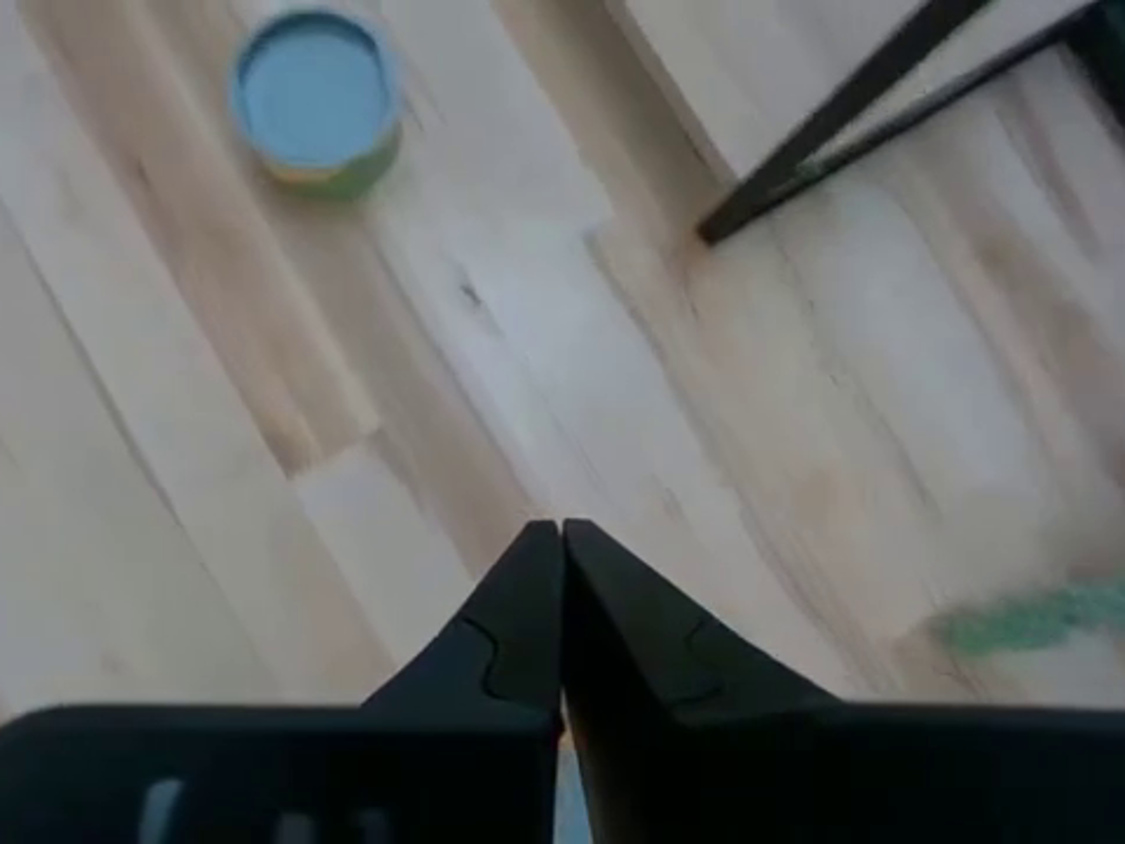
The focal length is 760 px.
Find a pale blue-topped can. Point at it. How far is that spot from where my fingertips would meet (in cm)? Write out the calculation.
Where the fingertips would meet: at (559, 559), depth ≈ 10.9 cm
Pale blue-topped can: at (317, 101), depth ≈ 29.1 cm
Ahead = object depth − fingertip depth = 29.1 − 10.9 = 18.2 cm
Right of the fingertips ≈ -7.6 cm
Down from the fingertips ≈ -14.5 cm
Distance = √(ahead² + right² + down²) = √(18.2² + (-7.6)² + (-14.5)²) = 24.5 cm
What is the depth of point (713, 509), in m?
0.317
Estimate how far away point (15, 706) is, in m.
0.289
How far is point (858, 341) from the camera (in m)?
0.329
